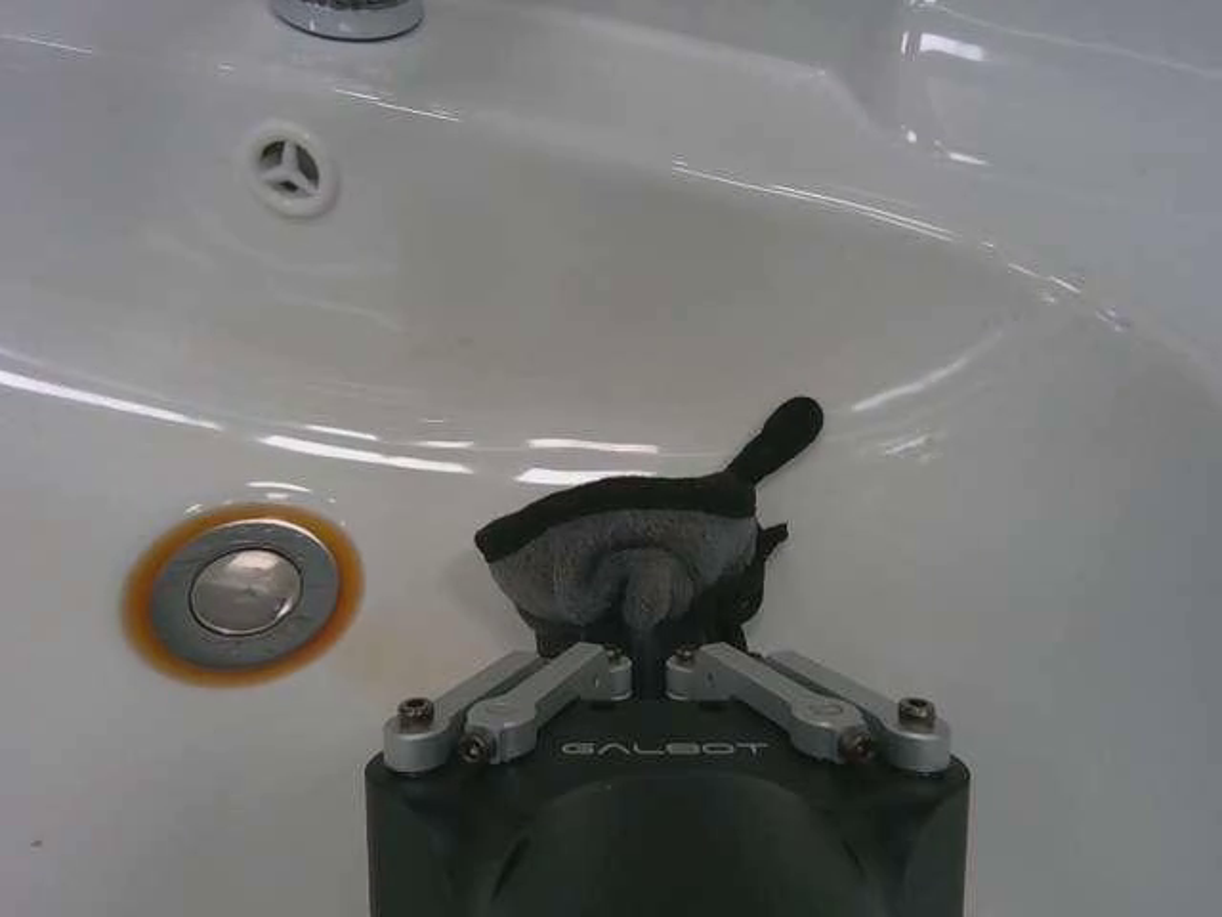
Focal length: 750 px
### The drain at <245, 587> width in mm? Digits only.
60

### Is the dark grey towel at <615, 545> nearer to the camera than the drain at <245, 587>, or the other way round?
dark grey towel

### Quick check: how far is the drain at <245, 587> from the dark grey towel at <615, 545> in mm? Digits only.
137

